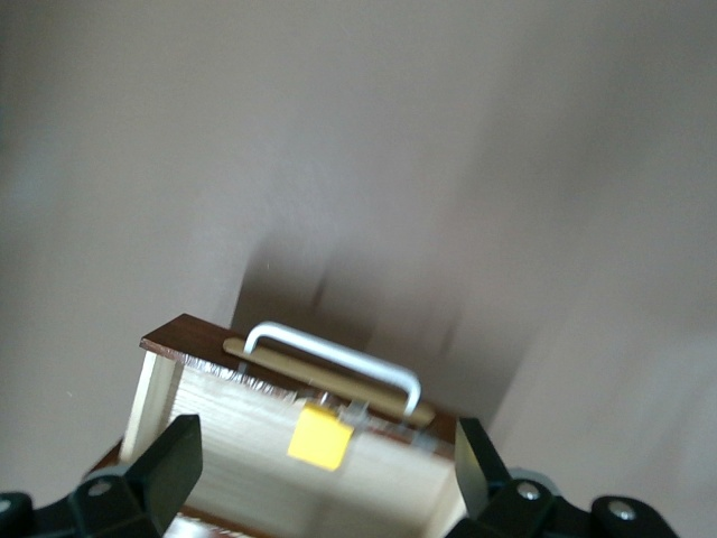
The camera depth at the yellow block is 40 centimetres.
The yellow block is approximately 5 centimetres in width.
A string stretched from the white handle at (352, 359) to the yellow block at (319, 442) would measure 8 centimetres.
